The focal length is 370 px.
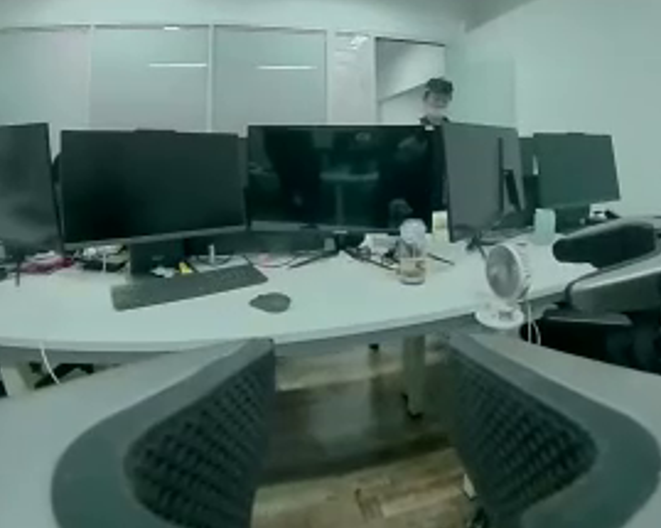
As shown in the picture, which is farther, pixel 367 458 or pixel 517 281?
pixel 367 458

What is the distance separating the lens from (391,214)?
1.216 m

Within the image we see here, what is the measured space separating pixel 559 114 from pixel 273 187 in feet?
9.224

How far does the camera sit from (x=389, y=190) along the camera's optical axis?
46.80 inches

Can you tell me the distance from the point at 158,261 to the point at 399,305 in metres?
0.762

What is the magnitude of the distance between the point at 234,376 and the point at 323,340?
76.2cm

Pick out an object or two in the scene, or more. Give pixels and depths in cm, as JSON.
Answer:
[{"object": "mouse", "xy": [276, 305], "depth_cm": 91.5}]

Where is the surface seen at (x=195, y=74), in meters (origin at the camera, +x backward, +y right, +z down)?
(-3.196, -1.369, -1.773)

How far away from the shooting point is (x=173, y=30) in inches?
118.50

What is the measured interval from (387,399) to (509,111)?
2984mm

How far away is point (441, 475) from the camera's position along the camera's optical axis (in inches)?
51.66

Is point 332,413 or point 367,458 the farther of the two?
point 332,413

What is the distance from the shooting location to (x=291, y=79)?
11.180ft

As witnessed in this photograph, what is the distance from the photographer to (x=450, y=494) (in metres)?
1.219

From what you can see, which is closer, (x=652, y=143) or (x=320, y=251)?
(x=320, y=251)

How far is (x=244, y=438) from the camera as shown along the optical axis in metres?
0.097

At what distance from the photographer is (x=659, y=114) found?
6.029 ft

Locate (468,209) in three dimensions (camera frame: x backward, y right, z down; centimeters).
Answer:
(-111.3, 43.3, -15.8)
